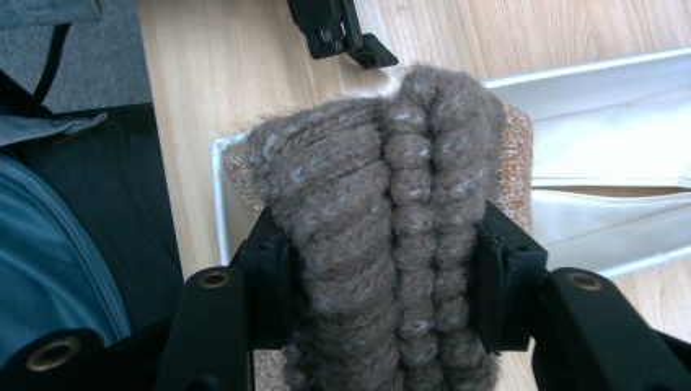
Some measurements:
How far off is the spot at [421, 49] from whoever took this picture?
A) 11.1 inches
B) 30.1 inches
C) 18.3 inches
A)
Determine whether the spot at [118, 44] is positioned farther from the camera than the speckled tan fuzzy cloth at [515, 163].
A) No
B) Yes
B)
Tell me the distance from the viewpoint to the spot at [566, 193].
A) 4.4 inches
B) 10.5 inches
C) 6.8 inches
B)
Is it the case that the spot at [160, 336] lies farther from the camera than the spot at [35, 202]?
A) No
B) Yes
A)
Which one is closer to the lens, the spot at [152, 215] or the spot at [316, 57], in this image?
A) the spot at [316, 57]
B) the spot at [152, 215]
A)
Distance between the spot at [421, 49] and the spot at [118, 44] please
A) 34.3 inches
B) 17.3 inches
A)
